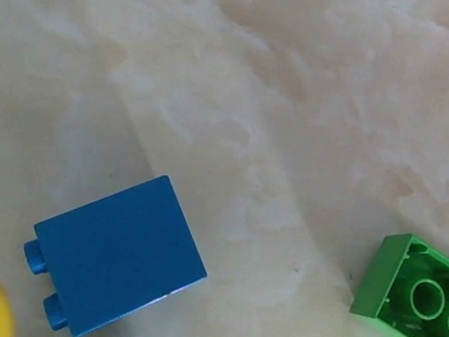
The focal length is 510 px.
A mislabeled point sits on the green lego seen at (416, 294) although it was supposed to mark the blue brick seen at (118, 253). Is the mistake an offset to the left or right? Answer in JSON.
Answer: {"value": "right"}
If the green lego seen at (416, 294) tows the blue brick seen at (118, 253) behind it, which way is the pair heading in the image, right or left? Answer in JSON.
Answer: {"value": "right"}
